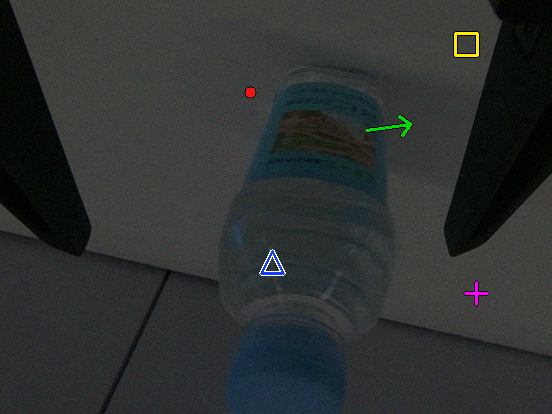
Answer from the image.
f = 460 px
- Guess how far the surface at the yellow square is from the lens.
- Around 223mm.
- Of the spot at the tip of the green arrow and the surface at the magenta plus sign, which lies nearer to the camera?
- the spot at the tip of the green arrow
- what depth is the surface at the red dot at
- Close to 258mm.
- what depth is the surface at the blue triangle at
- 141mm from the camera.
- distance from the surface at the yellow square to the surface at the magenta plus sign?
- Close to 187mm.
